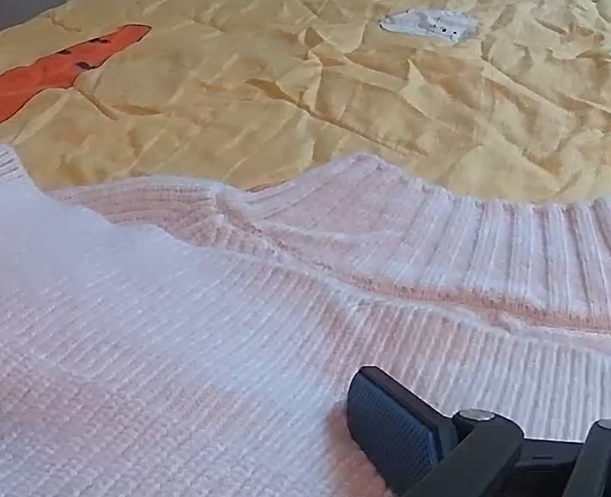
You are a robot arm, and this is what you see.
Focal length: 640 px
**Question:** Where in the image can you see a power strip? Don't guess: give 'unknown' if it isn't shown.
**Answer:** unknown

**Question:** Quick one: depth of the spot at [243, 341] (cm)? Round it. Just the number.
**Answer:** 16

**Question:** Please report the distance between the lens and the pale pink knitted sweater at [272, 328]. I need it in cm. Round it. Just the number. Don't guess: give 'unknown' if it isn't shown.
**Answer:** 17

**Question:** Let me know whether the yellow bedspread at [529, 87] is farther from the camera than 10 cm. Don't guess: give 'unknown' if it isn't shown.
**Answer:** yes

